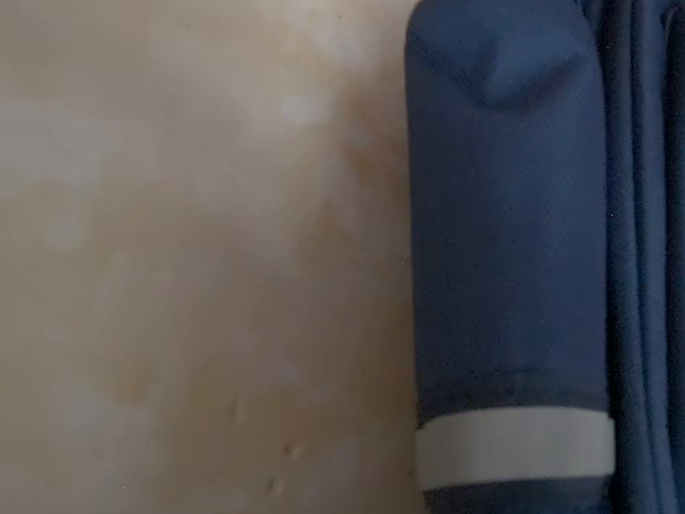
Let me know the depth of pixel column 93, row 171. I need it in millimetres.
=> 122 mm
Taking depth into account, what's the distance between pixel column 472, row 431 and pixel column 142, row 256 (millimetres)?
=> 71 mm
From this vantage point, how far off is pixel column 472, row 431 (millimetres)?
=> 86 mm
Okay, pixel column 142, row 256 versus pixel column 612, row 463: which one's closer to the camera?
=> Pixel column 612, row 463
What distance separates pixel column 490, row 161 from the camera (millimetres)?
=> 95 mm
